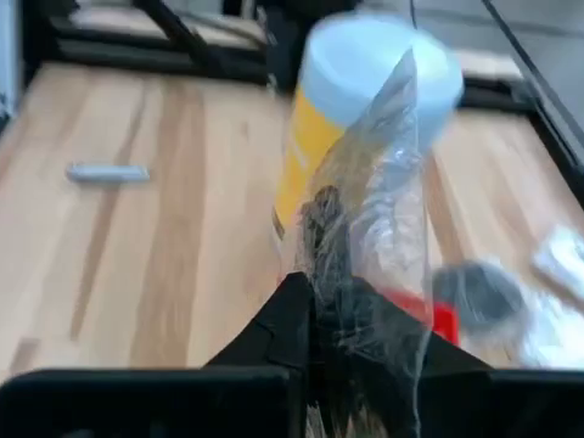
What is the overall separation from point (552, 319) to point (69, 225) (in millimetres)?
485

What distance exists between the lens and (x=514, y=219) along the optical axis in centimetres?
49.5

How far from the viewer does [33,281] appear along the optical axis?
1.133ft

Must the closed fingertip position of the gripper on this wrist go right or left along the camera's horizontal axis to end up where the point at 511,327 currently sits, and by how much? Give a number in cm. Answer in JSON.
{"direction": "right", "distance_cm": 20.3}

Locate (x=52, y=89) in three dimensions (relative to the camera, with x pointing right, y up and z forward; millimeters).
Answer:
(-307, 166, 498)

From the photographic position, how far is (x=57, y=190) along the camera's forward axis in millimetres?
407

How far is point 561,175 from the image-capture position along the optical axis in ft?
1.85

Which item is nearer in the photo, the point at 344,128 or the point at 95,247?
the point at 344,128

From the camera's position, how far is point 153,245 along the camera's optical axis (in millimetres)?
388

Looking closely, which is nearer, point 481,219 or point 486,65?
point 481,219

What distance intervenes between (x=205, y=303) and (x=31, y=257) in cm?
16.7

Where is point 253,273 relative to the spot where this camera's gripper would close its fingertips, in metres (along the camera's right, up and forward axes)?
(-0.047, -0.034, 0.280)

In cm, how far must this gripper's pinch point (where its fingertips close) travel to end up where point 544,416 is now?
7.4

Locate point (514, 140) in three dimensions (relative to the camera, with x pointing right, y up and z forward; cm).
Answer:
(33.4, 11.8, 59.6)

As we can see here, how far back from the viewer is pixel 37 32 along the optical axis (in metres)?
0.49

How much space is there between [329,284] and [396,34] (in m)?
0.24

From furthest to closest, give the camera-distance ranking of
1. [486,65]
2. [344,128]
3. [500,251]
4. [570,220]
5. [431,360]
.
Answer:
1. [486,65]
2. [570,220]
3. [500,251]
4. [344,128]
5. [431,360]

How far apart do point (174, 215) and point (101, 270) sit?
9.0 centimetres

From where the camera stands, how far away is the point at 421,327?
0.07 m

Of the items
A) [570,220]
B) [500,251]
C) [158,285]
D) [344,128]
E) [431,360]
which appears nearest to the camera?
[431,360]

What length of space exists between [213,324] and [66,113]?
32.8cm

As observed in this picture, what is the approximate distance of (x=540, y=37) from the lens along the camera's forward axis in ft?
9.98

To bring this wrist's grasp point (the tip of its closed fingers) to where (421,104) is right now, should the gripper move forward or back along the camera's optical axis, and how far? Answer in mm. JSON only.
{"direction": "forward", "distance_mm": 129}

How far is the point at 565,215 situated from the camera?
0.51 m

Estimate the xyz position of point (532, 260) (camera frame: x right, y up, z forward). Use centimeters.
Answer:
(27.5, -4.8, 45.4)

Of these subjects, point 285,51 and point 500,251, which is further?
point 285,51

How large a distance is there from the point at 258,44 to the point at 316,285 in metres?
0.59
